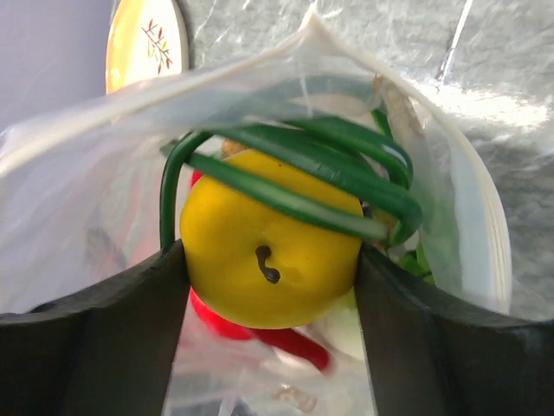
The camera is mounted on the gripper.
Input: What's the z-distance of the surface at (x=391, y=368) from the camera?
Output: Around 3.7 inches.
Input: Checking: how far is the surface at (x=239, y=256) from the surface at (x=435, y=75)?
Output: Straight line: 6.3 inches.
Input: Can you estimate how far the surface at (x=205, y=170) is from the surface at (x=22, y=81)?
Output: About 20.7 inches.
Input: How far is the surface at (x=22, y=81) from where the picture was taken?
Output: 18.9 inches or so.
